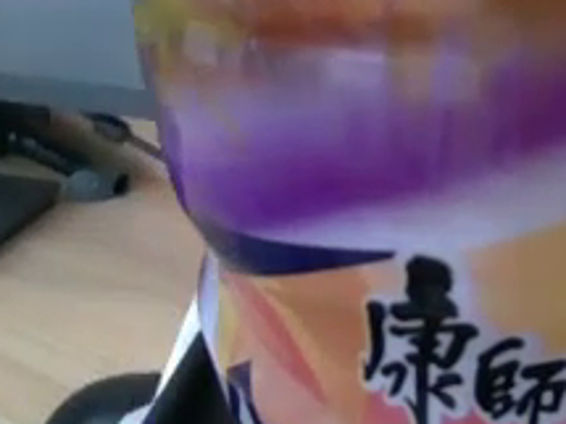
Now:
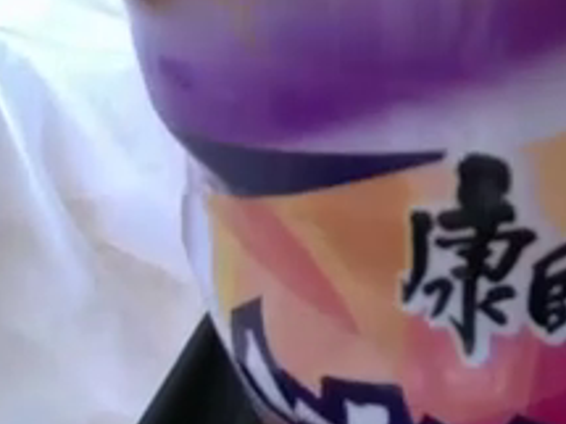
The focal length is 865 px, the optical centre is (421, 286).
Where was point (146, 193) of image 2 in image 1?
hidden
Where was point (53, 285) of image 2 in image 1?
hidden
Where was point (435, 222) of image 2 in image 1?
moved
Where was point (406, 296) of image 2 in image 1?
moved
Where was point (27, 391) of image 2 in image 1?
hidden
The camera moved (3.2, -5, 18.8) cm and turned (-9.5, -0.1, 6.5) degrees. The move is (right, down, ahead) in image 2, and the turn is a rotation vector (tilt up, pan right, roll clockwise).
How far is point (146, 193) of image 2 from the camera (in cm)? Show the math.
Match in image 1: hidden, so can't triangulate
Estimated depth ≈ 14.4 cm
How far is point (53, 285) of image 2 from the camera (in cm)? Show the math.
Match in image 1: hidden, so can't triangulate
Estimated depth ≈ 15.0 cm
